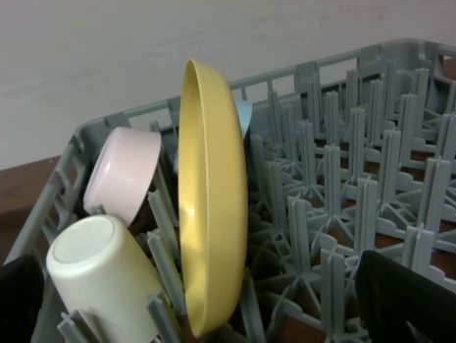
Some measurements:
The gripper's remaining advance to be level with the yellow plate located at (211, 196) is 0.049 m.
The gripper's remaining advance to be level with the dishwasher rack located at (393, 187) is 0.195 m.
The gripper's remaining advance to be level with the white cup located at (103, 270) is 0.083 m.
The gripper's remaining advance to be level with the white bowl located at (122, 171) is 0.201 m.
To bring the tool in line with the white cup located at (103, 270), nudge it left.
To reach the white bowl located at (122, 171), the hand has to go left.
